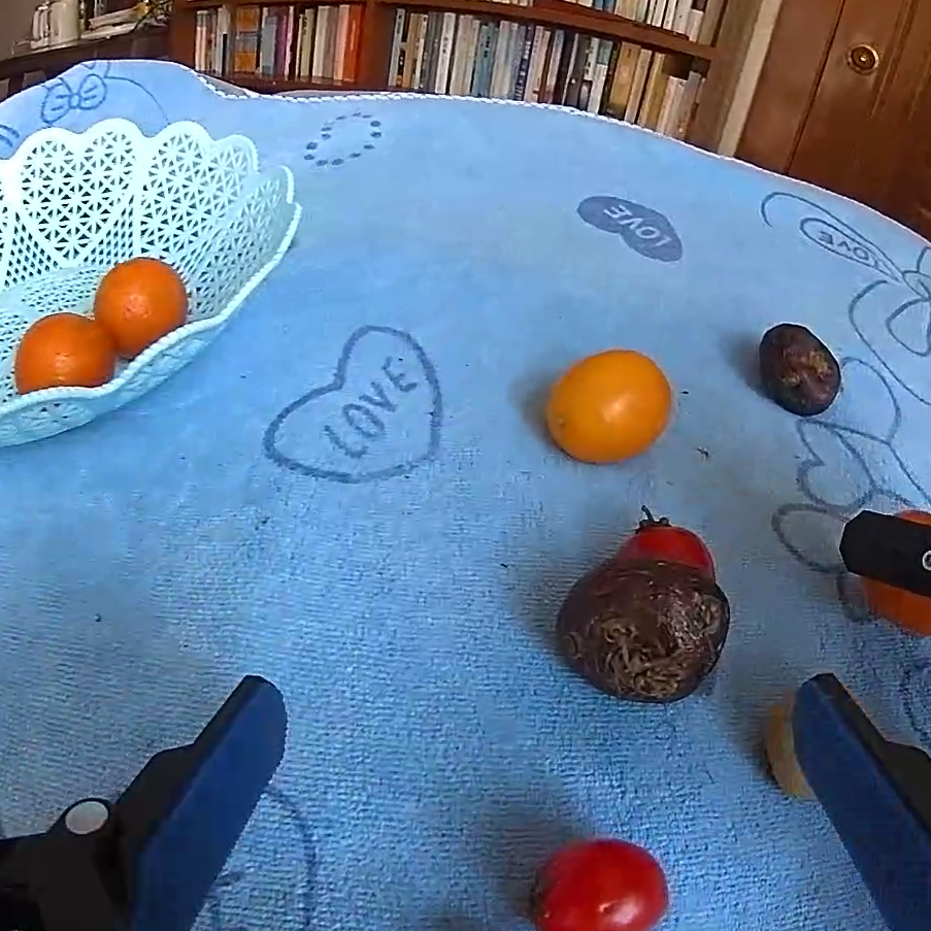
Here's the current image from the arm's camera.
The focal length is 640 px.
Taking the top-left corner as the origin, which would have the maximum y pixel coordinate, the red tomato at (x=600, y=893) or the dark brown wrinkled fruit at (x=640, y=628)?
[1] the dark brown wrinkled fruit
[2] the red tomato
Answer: 2
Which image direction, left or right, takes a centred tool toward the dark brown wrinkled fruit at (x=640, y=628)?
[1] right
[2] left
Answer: 1
